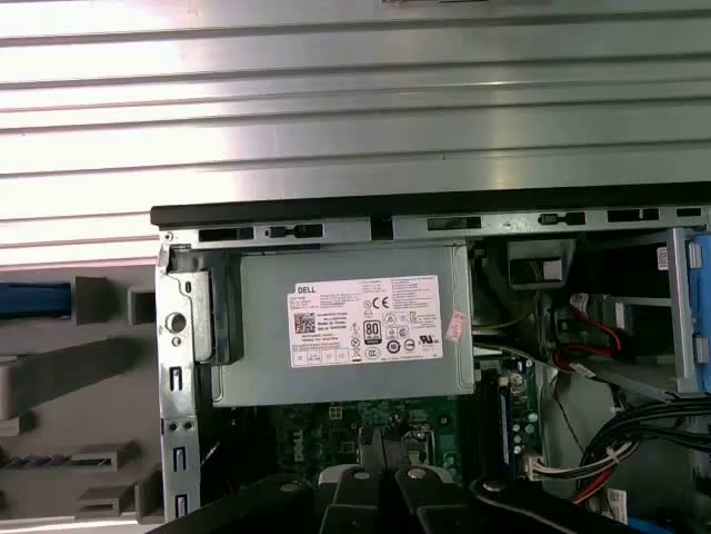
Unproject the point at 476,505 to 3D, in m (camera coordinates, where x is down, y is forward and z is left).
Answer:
(0.049, 0.091, -0.026)

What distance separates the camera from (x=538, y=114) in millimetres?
387

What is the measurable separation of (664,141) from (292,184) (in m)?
0.33

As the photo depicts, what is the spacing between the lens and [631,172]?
387 millimetres

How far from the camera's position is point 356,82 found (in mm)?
385

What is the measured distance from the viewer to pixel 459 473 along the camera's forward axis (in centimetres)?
36.2

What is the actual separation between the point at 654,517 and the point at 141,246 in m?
0.50

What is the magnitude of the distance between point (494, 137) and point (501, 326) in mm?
165

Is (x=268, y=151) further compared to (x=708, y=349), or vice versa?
(x=268, y=151)

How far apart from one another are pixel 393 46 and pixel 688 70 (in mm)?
264

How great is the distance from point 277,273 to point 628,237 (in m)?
0.21

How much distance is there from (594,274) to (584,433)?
160 millimetres

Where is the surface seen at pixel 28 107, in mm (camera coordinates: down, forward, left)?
(-144, 379, 284)

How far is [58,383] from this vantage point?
280 millimetres

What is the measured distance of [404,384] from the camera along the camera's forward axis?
22.4 centimetres

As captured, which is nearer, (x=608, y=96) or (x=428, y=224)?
(x=428, y=224)

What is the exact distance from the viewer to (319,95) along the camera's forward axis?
38.4 cm

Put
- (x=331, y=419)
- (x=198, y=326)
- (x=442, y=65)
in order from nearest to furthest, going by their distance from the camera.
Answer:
1. (x=198, y=326)
2. (x=331, y=419)
3. (x=442, y=65)

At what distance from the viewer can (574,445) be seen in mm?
373

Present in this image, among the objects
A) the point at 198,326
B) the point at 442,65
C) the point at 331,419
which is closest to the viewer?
the point at 198,326

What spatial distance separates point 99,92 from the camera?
14.98 inches

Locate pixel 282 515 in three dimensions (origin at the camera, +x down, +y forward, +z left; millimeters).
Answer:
(50, 90, 15)

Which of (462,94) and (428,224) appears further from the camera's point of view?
(462,94)
